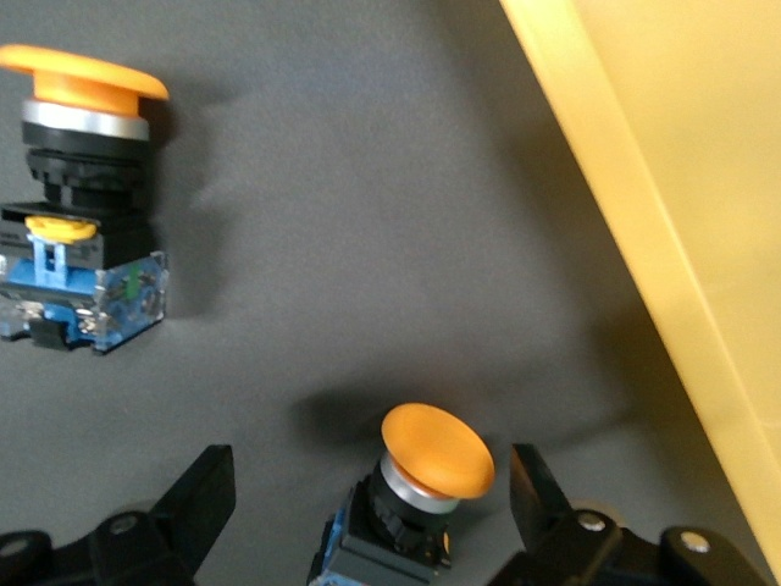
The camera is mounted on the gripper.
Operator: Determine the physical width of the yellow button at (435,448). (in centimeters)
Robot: 3.7
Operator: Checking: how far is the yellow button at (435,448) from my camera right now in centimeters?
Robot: 14.4
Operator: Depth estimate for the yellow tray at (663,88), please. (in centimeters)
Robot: 14.1
